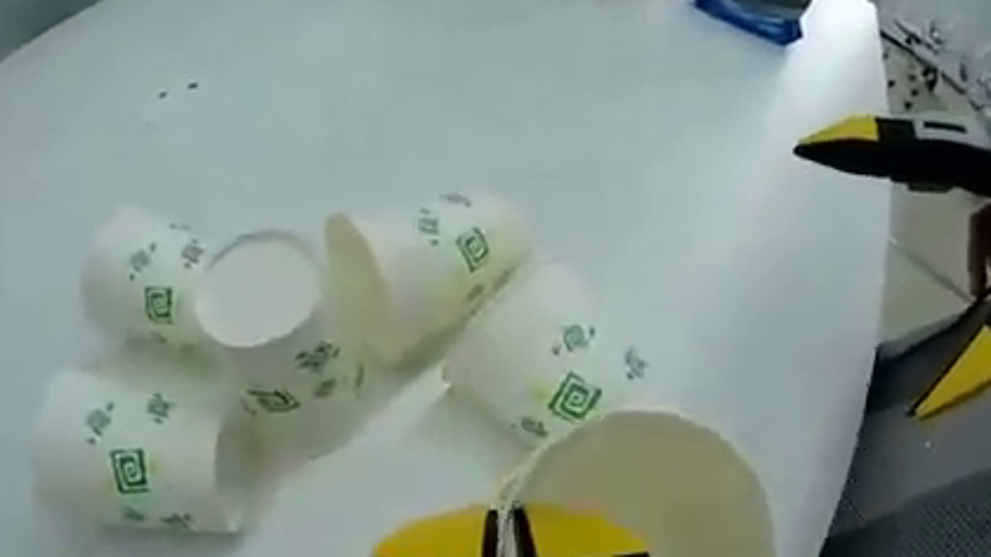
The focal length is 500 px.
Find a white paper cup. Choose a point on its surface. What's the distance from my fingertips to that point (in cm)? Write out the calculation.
Where the fingertips would meet: pixel (491, 467), depth ≈ 12.4 cm
White paper cup: pixel (541, 362), depth ≈ 19.2 cm
Forward = object depth - fingertip depth = 19.2 - 12.4 = 6.8 cm
Right of the fingertips ≈ 1.8 cm
Down from the fingertips ≈ -1.6 cm
Straight-line distance = √(forward² + right² + down²) = √(6.8² + 1.8² + (-1.6)²) = 7.2 cm
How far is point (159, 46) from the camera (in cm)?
46.2
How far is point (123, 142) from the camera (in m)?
0.339
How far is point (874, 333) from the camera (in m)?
0.283
